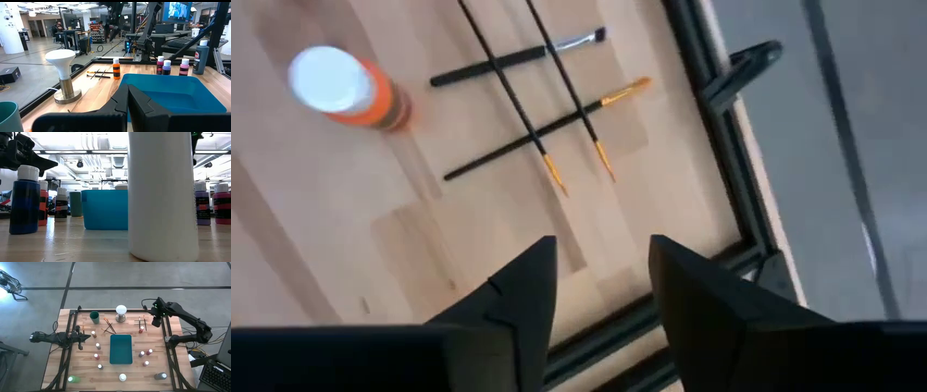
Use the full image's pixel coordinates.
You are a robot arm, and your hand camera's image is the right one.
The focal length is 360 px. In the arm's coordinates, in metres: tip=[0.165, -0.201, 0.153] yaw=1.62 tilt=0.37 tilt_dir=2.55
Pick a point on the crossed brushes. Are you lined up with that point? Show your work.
Crossed brushes: pixel (515, 99)
Where the gripper would land: (541, 202)
Error right in the picture: about -0.020 m
Error up in the picture: about 0.076 m
Picture right, in the arm's axes = (cos(yaw), sin(yaw)) = (cos(1.62), sin(1.62)) = (-0.049, 0.999)
Picture up, in the arm's axes = (-sin(yaw), cos(yaw)) = (-0.999, -0.049)
Move = error right * picture right + error up * picture up = -0.020 * (-0.049, 0.999) + 0.076 * (-0.999, -0.049) = (-0.075, -0.024) m
New position = tip + move = (0.165, -0.201) + (-0.075, -0.024) = (0.090, -0.225) m
Distance to move = sqrt((-0.075)^2 + (-0.024)^2) = 0.079 m
Lined up (within 0.02 m)? 0.079 >= 0.02, so no
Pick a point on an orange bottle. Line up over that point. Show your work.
Orange bottle: pixel (339, 89)
Where the gripper would land: (541, 202)
Error right in the picture: about -0.098 m
Error up in the picture: about 0.059 m
Picture right, in the arm's axes = (cos(yaw), sin(yaw)) = (cos(1.62), sin(1.62)) = (-0.049, 0.999)
Picture up, in the arm's axes = (-sin(yaw), cos(yaw)) = (-0.999, -0.049)
Move = error right * picture right + error up * picture up = -0.098 * (-0.049, 0.999) + 0.059 * (-0.999, -0.049) = (-0.054, -0.101) m
New position = tip + move = (0.165, -0.201) + (-0.054, -0.101) = (0.111, -0.302) m
Distance to move = sqrt((-0.054)^2 + (-0.101)^2) = 0.115 m
Lined up already (within 0.02 m)? 0.115 >= 0.02, so no
